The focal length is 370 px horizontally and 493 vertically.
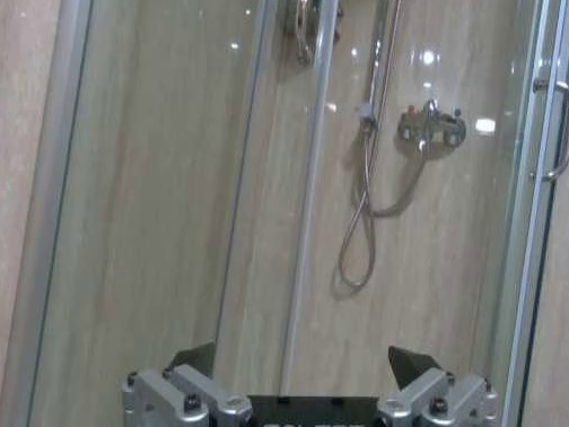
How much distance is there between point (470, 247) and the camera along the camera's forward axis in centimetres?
115.7

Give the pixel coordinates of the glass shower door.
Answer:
(177, 184)

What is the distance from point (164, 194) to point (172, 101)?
0.174m

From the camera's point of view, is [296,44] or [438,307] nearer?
[438,307]

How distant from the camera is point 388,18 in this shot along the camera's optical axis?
1326mm

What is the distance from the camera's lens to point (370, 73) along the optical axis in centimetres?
132.9

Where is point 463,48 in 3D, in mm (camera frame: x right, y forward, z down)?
(590, 1236, -409)

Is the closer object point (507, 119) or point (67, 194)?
point (67, 194)

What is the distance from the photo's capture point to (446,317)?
1156 mm

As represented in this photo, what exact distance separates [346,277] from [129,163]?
77.1 cm

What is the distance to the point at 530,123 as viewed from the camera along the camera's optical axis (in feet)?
2.696

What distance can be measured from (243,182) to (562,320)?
1018 mm

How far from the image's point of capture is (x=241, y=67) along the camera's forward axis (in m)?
1.220

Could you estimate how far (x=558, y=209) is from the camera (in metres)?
1.052

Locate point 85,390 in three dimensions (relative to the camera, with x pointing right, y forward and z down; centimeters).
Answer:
(-40.5, 73.9, 26.9)

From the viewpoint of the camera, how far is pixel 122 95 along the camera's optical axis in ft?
2.505

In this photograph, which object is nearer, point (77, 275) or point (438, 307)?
point (77, 275)

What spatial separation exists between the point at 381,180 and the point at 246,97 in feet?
1.641
